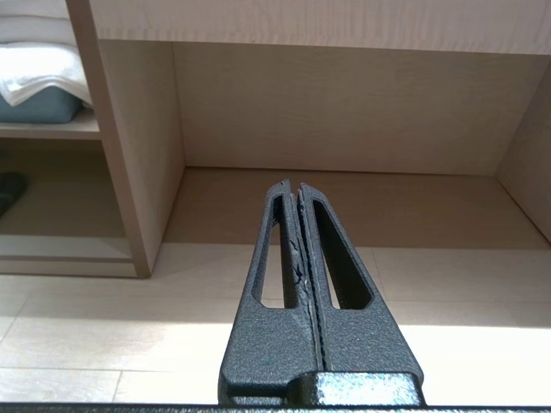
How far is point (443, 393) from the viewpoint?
0.784 m

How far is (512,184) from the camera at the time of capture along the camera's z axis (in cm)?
130.1

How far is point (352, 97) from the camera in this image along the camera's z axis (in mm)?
1206

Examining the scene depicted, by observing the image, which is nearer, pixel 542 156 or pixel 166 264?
pixel 166 264

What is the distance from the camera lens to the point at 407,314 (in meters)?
0.932

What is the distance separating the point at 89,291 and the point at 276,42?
2.473ft

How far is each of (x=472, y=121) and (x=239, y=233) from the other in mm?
868

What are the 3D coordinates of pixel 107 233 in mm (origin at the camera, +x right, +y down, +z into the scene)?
(-452, 72, 987)

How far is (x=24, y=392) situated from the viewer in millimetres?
737

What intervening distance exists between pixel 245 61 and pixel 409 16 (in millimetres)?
635

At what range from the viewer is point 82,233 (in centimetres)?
98.3

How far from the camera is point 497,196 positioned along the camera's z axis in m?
1.314

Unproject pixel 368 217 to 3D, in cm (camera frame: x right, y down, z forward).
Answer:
(29.8, 3.5, 119.9)

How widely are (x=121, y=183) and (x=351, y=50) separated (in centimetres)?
75.5

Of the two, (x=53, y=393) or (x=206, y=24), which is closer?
(x=206, y=24)

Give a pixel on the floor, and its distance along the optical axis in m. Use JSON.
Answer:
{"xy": [70, 338], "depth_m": 0.837}

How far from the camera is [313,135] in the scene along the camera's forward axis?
1.293 metres
